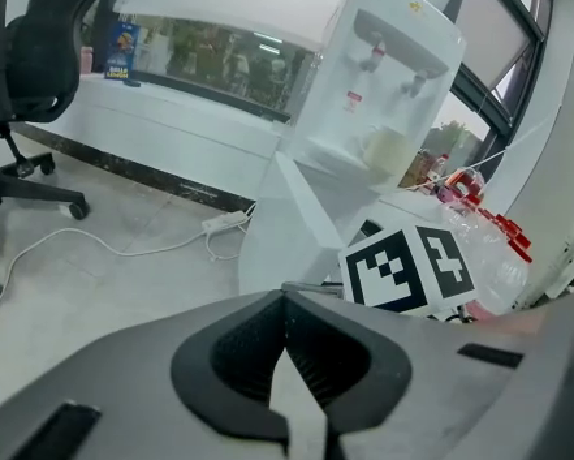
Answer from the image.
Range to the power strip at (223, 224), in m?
About 0.726 metres
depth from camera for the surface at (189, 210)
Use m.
About 0.756 metres
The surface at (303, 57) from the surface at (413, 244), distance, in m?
About 1.050 metres
